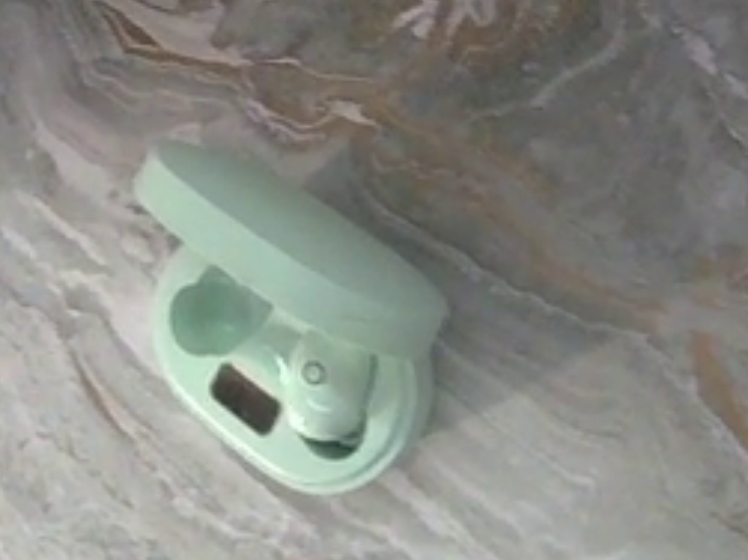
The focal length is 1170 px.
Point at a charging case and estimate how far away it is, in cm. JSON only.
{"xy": [266, 266], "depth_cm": 17.8}
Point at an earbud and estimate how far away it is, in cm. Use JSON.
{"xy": [326, 379], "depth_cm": 20.6}
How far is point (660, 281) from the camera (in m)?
0.199
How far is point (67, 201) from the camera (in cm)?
26.9
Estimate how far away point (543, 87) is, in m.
0.211
